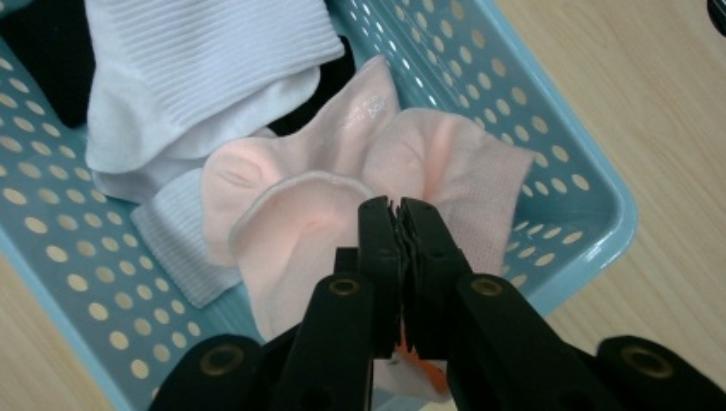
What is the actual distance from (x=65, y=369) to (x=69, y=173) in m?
0.124

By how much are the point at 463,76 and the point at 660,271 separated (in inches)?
6.84

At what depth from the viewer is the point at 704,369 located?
227 mm

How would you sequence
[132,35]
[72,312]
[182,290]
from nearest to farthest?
[72,312], [132,35], [182,290]

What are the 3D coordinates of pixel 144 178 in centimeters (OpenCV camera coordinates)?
(-12.4, -1.5, 21.1)

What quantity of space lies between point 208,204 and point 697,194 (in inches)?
11.41

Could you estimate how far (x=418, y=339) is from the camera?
8.0 centimetres

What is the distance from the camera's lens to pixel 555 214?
184 mm

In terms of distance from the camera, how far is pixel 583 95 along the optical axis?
0.744 feet

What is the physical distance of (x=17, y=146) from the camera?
0.571 feet

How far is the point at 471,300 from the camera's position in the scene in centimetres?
6.7

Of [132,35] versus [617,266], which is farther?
[617,266]

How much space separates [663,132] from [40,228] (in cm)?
33.4

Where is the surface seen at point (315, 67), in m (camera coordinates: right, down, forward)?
(-0.024, -0.072, 0.194)

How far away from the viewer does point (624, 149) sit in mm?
227

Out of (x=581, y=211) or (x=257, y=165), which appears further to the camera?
(x=257, y=165)

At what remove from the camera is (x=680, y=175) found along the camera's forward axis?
22.7cm

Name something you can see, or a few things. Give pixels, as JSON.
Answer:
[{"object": "pink sock", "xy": [343, 187]}]
